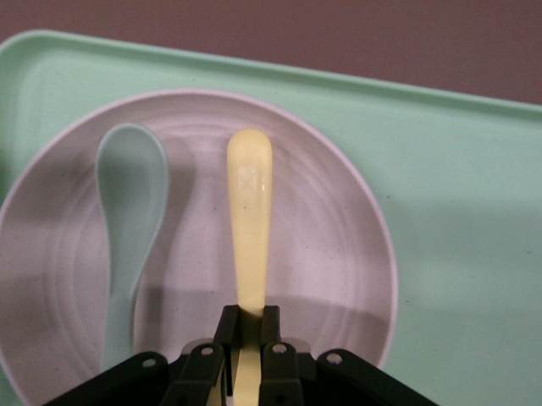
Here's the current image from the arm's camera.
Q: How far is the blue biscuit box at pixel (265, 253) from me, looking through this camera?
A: I'd need a view that shows the blue biscuit box, and this one doesn't.
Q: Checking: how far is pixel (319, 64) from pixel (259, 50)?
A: 3.4 centimeters
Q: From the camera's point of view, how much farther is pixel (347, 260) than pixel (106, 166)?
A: 2.6 centimeters
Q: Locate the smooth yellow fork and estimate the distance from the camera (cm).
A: (250, 220), 14.2 centimeters
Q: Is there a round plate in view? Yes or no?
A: yes
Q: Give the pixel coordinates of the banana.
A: This photo doesn't show any banana.
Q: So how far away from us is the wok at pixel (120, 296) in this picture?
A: I can't answer that: there isn't a wok in the photo.
